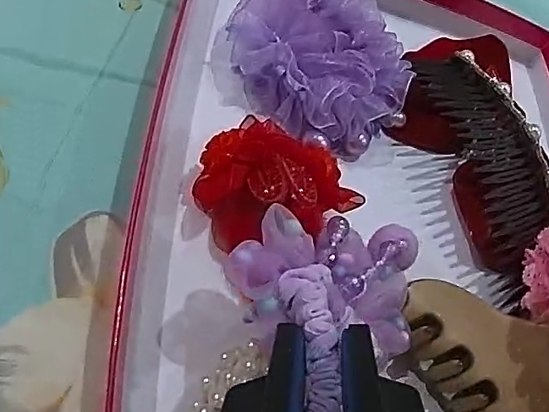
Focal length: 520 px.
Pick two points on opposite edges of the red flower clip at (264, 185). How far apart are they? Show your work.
True size ≈ 4.9 cm
Edges: (207, 215), (330, 152)
Apparent size = √((330 − 207)² + (215 − 152)²) = 138 px
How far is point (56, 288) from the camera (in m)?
0.15
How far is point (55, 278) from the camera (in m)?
0.15
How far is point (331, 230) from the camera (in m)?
0.15
